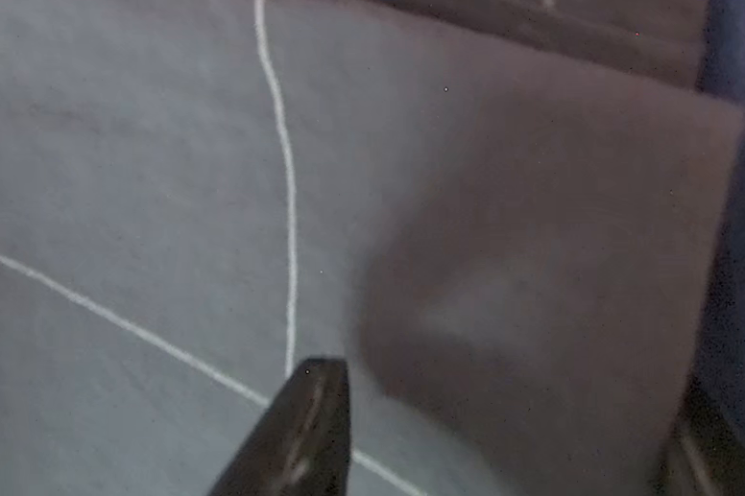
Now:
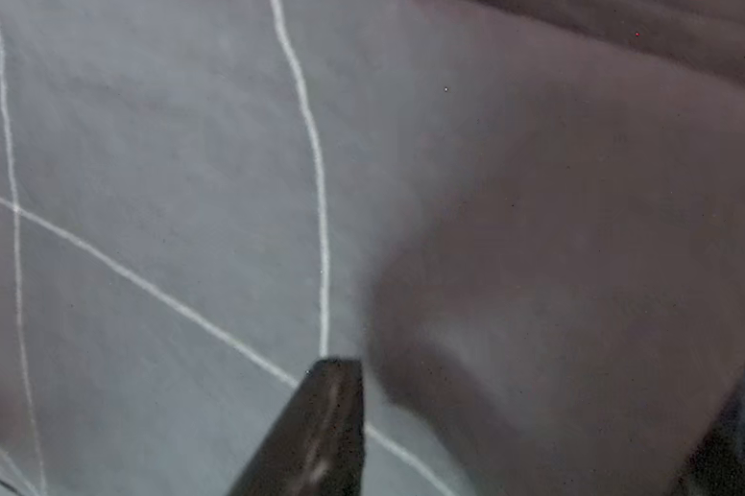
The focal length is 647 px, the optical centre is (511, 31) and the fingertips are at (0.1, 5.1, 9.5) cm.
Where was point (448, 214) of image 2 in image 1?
[417, 221]
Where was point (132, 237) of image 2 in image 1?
[90, 263]
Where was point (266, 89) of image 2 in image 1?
[243, 110]
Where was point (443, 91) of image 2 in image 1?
[417, 105]
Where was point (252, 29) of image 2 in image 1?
[234, 52]
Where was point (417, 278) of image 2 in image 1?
[385, 285]
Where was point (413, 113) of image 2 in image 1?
[387, 127]
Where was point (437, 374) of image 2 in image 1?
[408, 374]
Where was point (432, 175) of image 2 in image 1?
[403, 184]
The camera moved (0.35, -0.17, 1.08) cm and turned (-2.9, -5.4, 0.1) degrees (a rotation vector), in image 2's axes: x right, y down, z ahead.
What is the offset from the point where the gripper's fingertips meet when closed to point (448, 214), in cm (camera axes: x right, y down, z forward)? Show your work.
Same point in image 1: (417, 221)
Lens distortion: small
Without the rotation = (417, 221) rotated by (2.9, 5.4, -0.1) degrees = (480, 184)
Parallax in x = 480 - 448 = 32 px
Pixels from centre = 480 - 511 = -31 px
Depth = (focal length * move right - pixels from centre * move ahead) / parallax = (647 * 0.35 - (-31) * 1.08) / 32 = (226.45 - (-33.48)) / 32 = 259.93 / 32 = 8.1 cm
Right of the camera ~ -0.8 cm
Down from the camera ~ 2.1 cm
From the fingertips = (right, down, depth) - fingertips = (-0.8, 2.1, 8.1) - (0.1, 5.1, 9.5) = (-0.9, -3.0, -1.4) cm
Would the fingertips close on that exact spot? no
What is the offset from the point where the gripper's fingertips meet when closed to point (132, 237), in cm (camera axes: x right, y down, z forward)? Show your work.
Same point in image 1: (90, 263)
Lens distortion: small
Without the rotation = (90, 263) rotated by (2.9, 5.4, -0.1) degrees = (178, 216)
Parallax in x = 178 - 132 = 46 px
Pixels from centre = 178 - 511 = -333 px
Depth = (focal length * move right - pixels from centre * move ahead) / parallax = (647 * 0.35 - (-333) * 1.08) / 46 = (226.45 - (-359.64)) / 46 = 586.09 / 46 = 12.7 cm
Right of the camera ~ -7.4 cm
Down from the camera ~ 3.8 cm
From the fingertips = (right, down, depth) - fingertips = (-7.4, 3.8, 12.7) - (0.1, 5.1, 9.5) = (-7.5, -1.3, 3.2) cm
Would the fingertips close on that exact spot? no
